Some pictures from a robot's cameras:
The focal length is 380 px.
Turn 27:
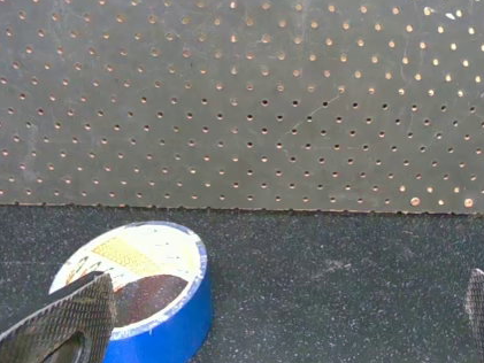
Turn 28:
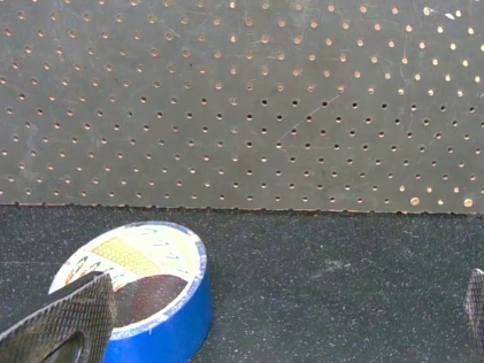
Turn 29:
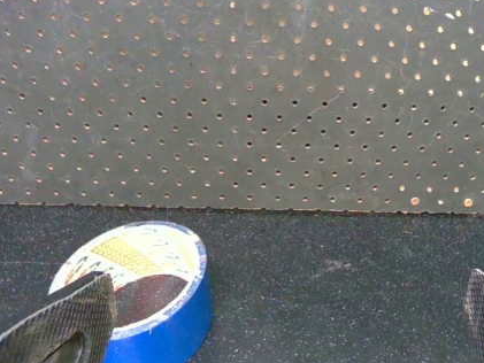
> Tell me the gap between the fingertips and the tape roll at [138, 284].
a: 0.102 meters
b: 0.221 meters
b
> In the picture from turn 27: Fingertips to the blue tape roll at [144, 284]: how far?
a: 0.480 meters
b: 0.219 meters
b
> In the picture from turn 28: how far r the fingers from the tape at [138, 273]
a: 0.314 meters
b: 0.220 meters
b
